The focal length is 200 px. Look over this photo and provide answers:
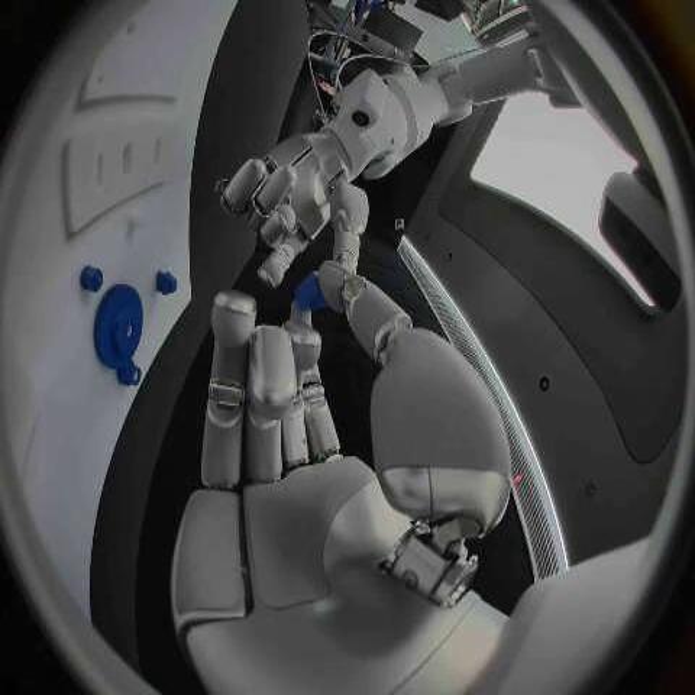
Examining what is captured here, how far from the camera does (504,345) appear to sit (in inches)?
45.26

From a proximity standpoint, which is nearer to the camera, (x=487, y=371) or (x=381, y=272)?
(x=487, y=371)

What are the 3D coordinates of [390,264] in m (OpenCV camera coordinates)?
(0.568, -0.781, 2.165)

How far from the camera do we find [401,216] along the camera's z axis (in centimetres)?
238.9

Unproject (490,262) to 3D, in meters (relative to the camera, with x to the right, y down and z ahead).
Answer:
(1.229, -0.561, 1.283)

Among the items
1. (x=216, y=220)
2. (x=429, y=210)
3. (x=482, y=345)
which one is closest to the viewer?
(x=216, y=220)

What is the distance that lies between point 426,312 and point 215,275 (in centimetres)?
192.0

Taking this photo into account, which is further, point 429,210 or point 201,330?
point 429,210

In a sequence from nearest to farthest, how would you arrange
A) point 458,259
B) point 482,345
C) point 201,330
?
point 201,330 → point 482,345 → point 458,259

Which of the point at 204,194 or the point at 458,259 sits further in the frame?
the point at 458,259

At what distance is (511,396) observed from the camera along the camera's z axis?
3.394 feet

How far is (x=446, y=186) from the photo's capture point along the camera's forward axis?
5.747 feet

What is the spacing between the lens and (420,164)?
1872mm

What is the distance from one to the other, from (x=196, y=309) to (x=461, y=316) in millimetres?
1867

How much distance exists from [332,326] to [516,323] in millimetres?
1307

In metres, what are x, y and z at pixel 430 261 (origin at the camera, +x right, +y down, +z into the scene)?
(1.039, -0.805, 2.056)

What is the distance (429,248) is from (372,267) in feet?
2.66

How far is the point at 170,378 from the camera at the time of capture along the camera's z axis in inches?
9.28

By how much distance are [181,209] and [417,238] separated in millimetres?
2639

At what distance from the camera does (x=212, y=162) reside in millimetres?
192

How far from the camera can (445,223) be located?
5.943 ft

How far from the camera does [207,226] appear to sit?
0.826 ft

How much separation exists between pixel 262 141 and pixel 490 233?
1.76 m
